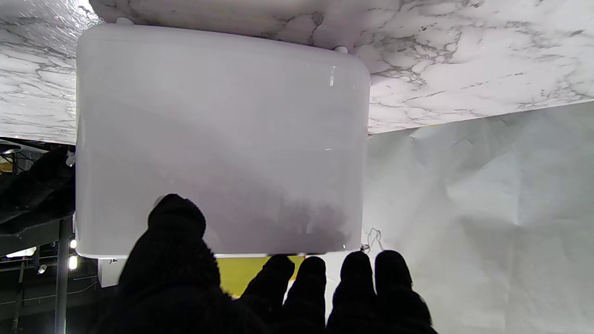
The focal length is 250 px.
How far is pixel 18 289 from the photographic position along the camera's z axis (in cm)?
463.9

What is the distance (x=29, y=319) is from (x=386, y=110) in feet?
23.079

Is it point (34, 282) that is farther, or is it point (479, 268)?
point (34, 282)

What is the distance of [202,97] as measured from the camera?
0.146 m

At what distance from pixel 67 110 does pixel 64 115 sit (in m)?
0.053

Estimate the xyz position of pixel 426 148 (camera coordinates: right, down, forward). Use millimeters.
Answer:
(384, -83, 720)

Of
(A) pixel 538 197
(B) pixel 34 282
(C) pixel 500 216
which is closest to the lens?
(A) pixel 538 197

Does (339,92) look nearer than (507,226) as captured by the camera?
Yes

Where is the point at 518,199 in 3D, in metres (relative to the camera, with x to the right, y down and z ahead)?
(0.522, 0.051, 0.578)

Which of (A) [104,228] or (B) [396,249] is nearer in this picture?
(A) [104,228]

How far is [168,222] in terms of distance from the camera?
0.081 meters

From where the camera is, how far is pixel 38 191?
179 mm

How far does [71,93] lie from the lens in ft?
1.072

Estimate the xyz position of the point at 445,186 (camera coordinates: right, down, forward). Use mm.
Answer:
(425, 24, 696)

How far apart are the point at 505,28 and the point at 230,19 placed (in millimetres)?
196

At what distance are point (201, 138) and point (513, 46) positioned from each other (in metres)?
0.249

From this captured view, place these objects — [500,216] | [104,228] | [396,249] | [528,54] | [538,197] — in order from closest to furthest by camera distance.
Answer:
[104,228], [528,54], [538,197], [500,216], [396,249]

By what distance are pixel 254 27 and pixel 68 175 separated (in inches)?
6.83

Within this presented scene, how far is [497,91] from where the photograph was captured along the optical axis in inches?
11.21

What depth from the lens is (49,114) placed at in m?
0.429

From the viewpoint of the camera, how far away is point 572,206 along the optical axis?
50.7 cm

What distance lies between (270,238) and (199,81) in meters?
0.102

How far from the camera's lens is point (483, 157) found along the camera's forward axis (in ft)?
2.102
